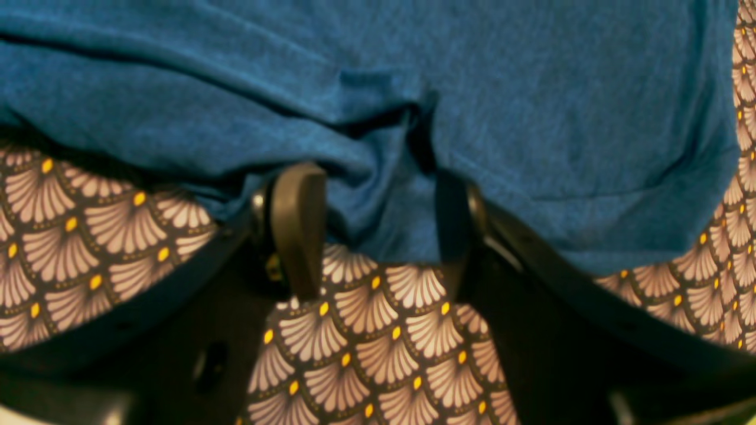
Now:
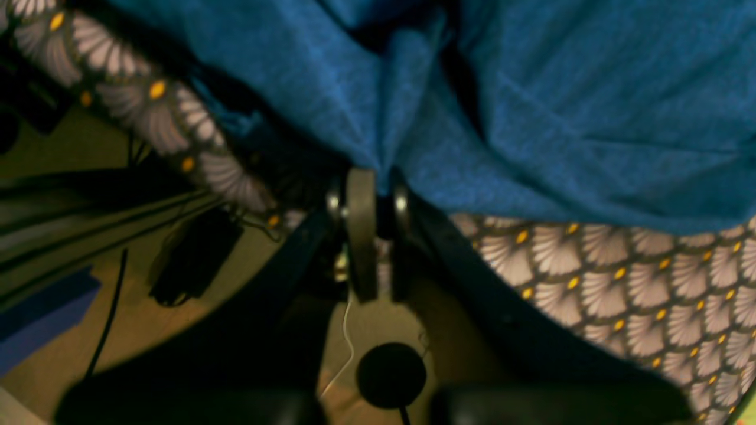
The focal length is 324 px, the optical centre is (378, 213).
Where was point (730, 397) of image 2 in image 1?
out of view
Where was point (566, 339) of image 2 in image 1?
on the gripper
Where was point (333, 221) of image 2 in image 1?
on the gripper
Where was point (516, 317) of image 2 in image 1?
on the gripper
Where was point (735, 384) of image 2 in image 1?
out of view
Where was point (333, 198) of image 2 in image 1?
on the gripper
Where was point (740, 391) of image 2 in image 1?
out of view
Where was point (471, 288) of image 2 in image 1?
on the gripper
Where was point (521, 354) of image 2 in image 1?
on the gripper
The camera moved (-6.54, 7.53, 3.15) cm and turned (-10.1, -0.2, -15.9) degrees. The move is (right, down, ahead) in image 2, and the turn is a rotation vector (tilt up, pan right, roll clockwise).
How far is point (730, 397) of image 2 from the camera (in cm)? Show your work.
Same point in image 1: out of view, so can't triangulate
Depth by eye ≈ 19.1 cm
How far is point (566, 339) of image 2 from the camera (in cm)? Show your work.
Same point in image 1: it moves with the camera, so can't triangulate
Depth by eye ≈ 5.3 cm
